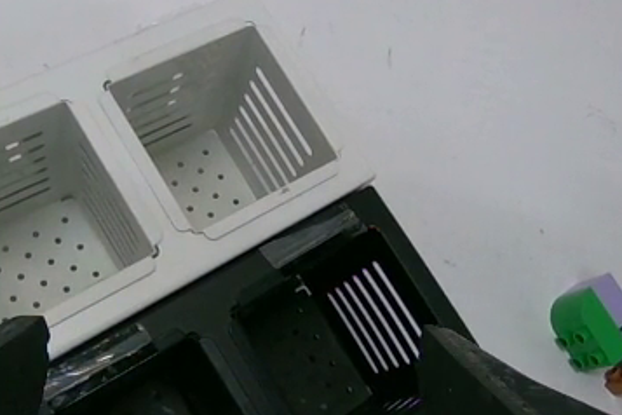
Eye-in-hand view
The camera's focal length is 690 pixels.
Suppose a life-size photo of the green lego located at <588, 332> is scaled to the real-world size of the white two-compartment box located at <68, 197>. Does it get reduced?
no
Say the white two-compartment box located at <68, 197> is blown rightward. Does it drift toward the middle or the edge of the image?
the middle
